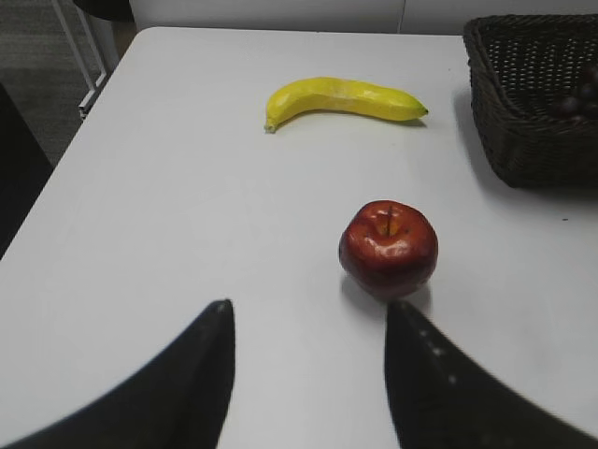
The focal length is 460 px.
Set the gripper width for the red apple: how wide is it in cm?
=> 6.9 cm.
